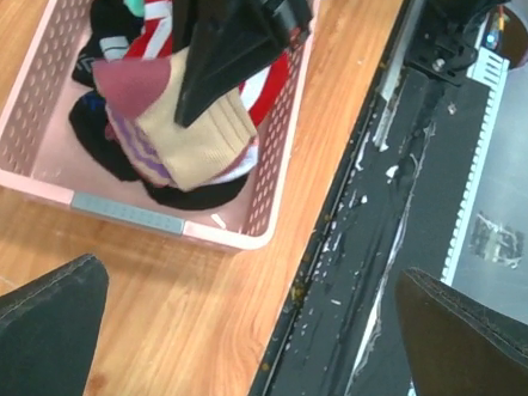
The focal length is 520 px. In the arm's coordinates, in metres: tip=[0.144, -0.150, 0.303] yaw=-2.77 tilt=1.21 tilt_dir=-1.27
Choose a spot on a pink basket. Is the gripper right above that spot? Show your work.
Pink basket: at (40, 163)
Spot straight below the gripper: (181, 343)
Error right in the picture ≈ -0.130 m
Error up in the picture ≈ 0.144 m
Picture right, in the arm's axes = (cos(yaw), sin(yaw)) = (cos(-2.77), sin(-2.77)) = (-0.932, -0.363)
Picture up, in the arm's axes = (-sin(yaw), cos(yaw)) = (0.363, -0.932)
Move = error right × picture right + error up × picture up = -0.130 × (-0.932, -0.363) + 0.144 × (0.363, -0.932) = (0.173, -0.087) m
Goal = tip + move = (0.144, -0.150) + (0.173, -0.087) = (0.317, -0.237) m
Distance to move = √(0.173² + (-0.087)²) = 0.194 m
Lined up (within 0.02 m)? 0.194 ≥ 0.02, so no
